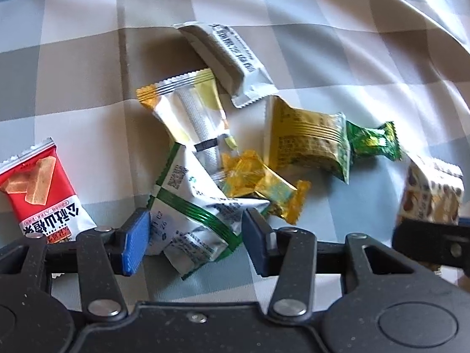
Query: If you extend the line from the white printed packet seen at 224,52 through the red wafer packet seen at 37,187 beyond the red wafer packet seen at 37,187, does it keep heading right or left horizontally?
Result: left
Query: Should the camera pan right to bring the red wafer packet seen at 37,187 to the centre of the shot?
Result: no
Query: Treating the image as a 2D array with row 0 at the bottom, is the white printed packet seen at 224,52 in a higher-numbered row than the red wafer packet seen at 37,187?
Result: yes
